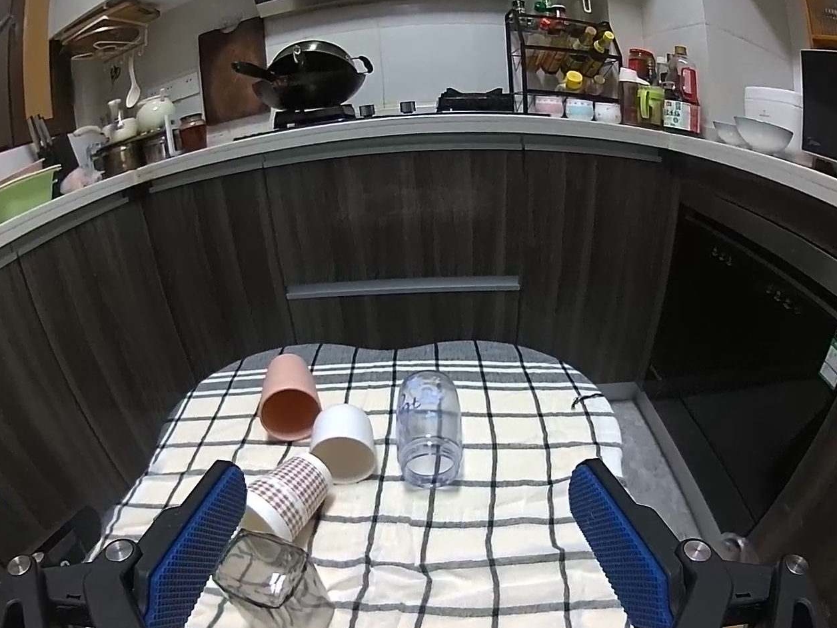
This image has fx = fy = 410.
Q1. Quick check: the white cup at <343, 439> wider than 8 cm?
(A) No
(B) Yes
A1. (A) No

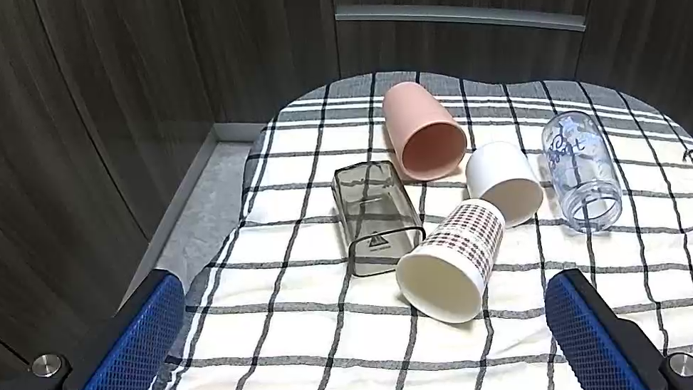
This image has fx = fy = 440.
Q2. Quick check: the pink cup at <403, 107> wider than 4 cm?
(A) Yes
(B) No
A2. (A) Yes

